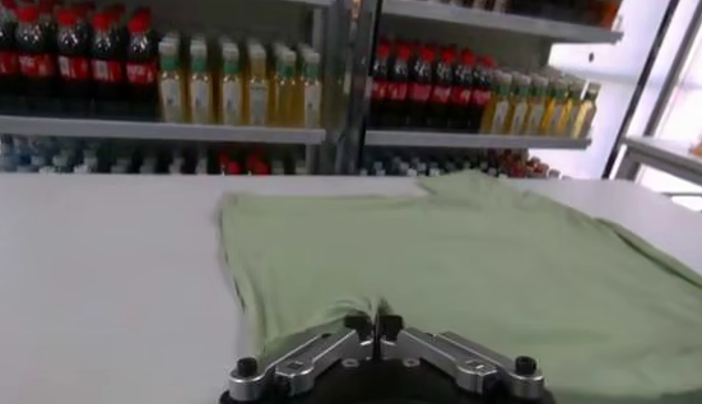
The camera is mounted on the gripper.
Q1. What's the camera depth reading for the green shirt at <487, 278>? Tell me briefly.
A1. Maybe 45.7 cm.

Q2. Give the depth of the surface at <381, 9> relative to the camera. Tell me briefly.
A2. 103.7 cm.

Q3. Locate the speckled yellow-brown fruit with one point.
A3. I can't spot any speckled yellow-brown fruit.

